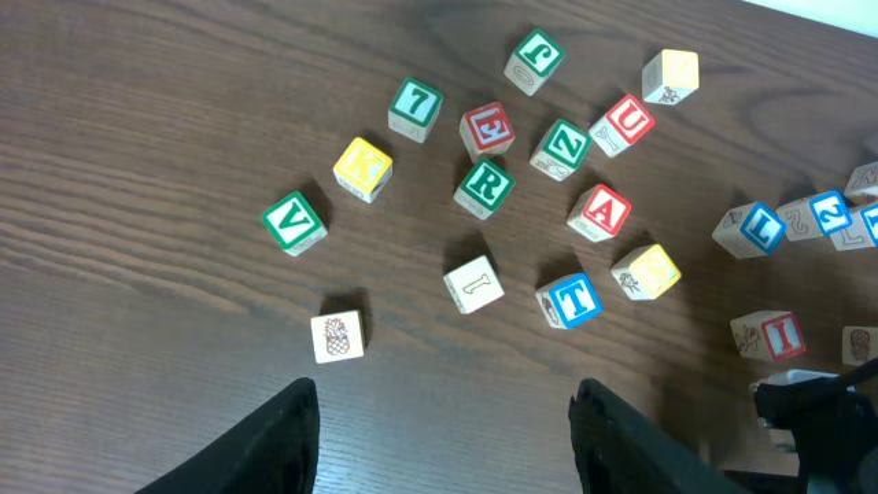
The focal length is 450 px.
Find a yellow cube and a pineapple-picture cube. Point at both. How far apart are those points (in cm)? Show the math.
Yellow cube: pixel (364, 166), depth ≈ 30.4 cm
Pineapple-picture cube: pixel (336, 328), depth ≈ 28.7 cm
Offset in the image plane ≈ 10.8 cm
Depth offset = 30.4 - 28.7 = 1.7 cm
Total distance = √(offset in the image plane² + depth offset²) = √(10.8² + 1.7²) = 10.9 cm
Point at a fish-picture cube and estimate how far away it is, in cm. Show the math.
Pixel: (291, 220)
Opposite edges: (274, 239), (312, 211)
Apparent size = √((312 - 274)² + (239 - 211)²) = 47 px
Actual size ≈ 3.0 cm
Depth = focal length × actual size / apparent size = 450 × 3.0 / 47 = 28.7 cm
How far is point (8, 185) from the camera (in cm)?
30.4
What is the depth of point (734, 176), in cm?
36.9
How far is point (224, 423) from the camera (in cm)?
29.9
